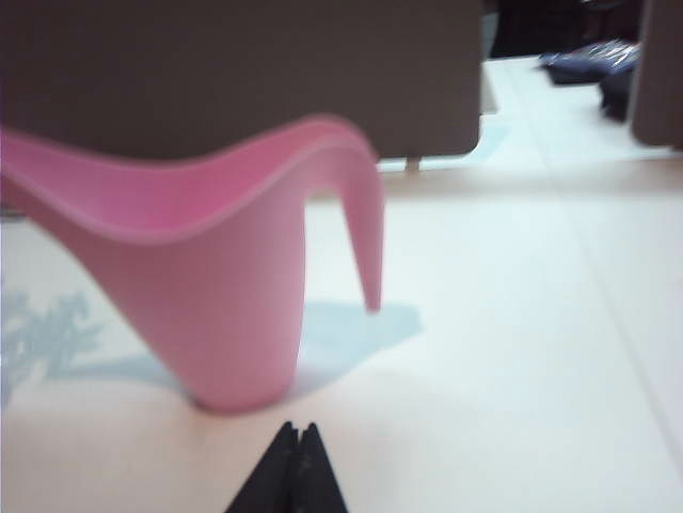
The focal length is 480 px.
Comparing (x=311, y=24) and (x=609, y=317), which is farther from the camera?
(x=311, y=24)

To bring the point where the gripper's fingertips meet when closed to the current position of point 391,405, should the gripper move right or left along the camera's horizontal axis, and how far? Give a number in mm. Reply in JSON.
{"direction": "right", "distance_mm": 44}

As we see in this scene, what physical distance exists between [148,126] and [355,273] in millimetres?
463

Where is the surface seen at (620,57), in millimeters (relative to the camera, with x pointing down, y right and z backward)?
(-409, 565, -1008)

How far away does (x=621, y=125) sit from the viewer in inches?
32.75

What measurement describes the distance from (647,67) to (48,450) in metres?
0.82

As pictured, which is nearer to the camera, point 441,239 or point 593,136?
point 441,239

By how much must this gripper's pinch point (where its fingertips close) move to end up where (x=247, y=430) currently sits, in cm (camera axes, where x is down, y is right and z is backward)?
(10.2, -7.1, -29.2)

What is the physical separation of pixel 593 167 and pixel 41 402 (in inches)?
29.05

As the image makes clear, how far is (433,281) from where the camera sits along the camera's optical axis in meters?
0.53

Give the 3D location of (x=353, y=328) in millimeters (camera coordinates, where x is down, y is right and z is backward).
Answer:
(72, 6, -477)

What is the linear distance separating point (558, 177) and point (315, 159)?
0.51 m

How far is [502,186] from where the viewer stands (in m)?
0.69

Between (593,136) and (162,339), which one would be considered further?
(593,136)

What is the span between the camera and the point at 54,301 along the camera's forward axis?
579mm

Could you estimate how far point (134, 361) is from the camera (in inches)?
18.67

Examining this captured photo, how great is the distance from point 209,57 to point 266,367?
528 millimetres

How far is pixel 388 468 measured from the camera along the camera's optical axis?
346 millimetres

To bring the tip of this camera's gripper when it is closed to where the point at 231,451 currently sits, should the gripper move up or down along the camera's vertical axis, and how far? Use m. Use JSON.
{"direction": "down", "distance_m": 0.113}

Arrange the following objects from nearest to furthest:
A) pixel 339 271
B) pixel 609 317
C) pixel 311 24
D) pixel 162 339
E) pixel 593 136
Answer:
1. pixel 162 339
2. pixel 609 317
3. pixel 339 271
4. pixel 311 24
5. pixel 593 136

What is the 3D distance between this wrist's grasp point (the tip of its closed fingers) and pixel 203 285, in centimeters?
22.0

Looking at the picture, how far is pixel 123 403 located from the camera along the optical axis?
428 mm

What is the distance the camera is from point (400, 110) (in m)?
0.73

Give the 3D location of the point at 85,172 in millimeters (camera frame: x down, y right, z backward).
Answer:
(-57, -180, -335)

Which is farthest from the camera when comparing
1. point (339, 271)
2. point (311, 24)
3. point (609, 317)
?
point (311, 24)

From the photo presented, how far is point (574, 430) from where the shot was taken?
0.35 m

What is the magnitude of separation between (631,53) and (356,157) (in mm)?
978
